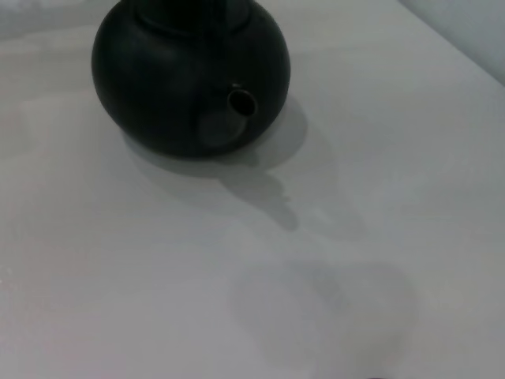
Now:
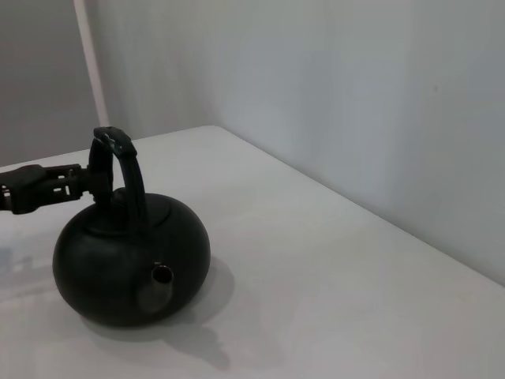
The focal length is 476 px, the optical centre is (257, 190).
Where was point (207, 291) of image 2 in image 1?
[273, 131]
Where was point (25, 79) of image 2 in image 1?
out of view
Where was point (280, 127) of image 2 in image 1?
out of view
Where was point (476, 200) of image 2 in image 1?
out of view
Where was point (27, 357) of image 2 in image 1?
[54, 168]
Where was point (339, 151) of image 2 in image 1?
out of view
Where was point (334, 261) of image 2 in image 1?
[435, 124]
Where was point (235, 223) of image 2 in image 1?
[313, 52]
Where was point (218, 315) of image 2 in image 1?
[286, 163]
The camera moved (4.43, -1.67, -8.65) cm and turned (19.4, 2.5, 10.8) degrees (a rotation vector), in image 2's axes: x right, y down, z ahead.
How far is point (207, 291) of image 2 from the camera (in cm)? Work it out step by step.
Match in image 1: (273, 131)
Lens distortion: small
With the camera's turn undone = (273, 131) rotated by (-19.4, -2.5, -10.8) degrees = (256, 293)
Disparity in x = 256 - 207 = 49 px
Pixels from centre = 256 - 257 = -1 px
Depth = (focal length · move right - pixels from centre · move ahead) / disparity = (476 · 4.43 - (-1) · (-8.65)) / 49 = (2108.68 - 8.65) / 49 = 2100.03 / 49 = 42.9 cm
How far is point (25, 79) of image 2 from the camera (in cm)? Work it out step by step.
Match in image 1: out of view, so can't triangulate
Depth by eye ≈ 111.9 cm
